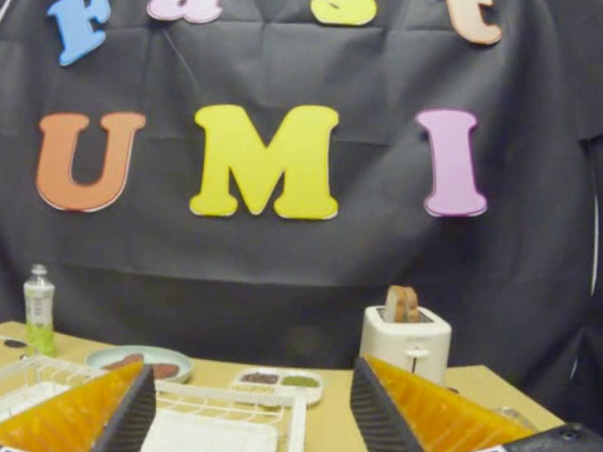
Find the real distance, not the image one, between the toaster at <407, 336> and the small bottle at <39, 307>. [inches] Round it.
Roughly 25 in.
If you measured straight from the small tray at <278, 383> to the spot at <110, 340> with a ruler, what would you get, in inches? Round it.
Roughly 19 in.
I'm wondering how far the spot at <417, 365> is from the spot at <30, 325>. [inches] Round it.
Roughly 27 in.
